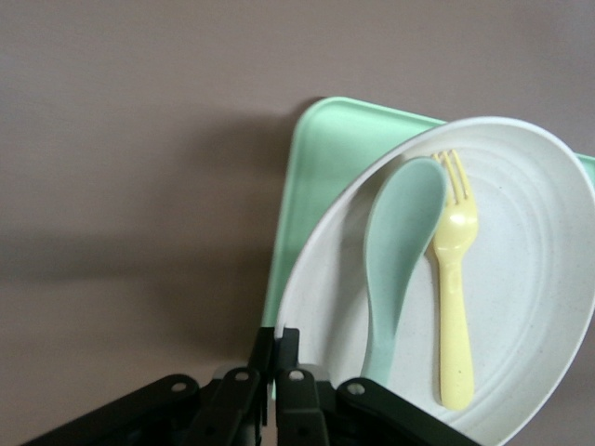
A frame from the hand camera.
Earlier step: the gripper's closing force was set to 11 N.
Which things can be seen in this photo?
A plate, a spoon, a fork, a tray and a black gripper are in view.
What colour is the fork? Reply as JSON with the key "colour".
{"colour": "yellow"}
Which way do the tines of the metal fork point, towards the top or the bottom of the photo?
Towards the top, but it looks plastic, not metal.
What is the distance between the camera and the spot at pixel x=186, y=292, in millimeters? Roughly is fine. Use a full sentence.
The spot at pixel x=186, y=292 lies at roughly 274 mm from the camera.
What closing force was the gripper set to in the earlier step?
The gripper's closing force was set to 11 N.
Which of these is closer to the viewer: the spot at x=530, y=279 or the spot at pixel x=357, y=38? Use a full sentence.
In the comparison between the spot at x=530, y=279 and the spot at pixel x=357, y=38, the closer to the camera is the spot at x=530, y=279.
